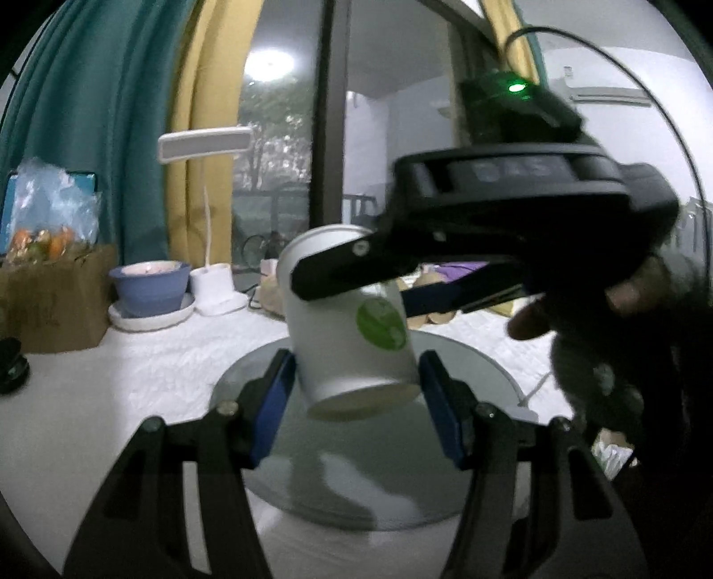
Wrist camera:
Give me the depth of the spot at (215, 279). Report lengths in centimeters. 48.1 cm
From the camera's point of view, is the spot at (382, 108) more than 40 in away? No
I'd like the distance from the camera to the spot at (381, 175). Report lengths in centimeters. 86.2 cm
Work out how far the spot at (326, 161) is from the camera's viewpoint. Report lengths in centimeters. 67.3 cm
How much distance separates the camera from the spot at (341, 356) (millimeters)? 101 mm
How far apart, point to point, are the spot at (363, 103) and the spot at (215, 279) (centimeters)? 70.9 cm
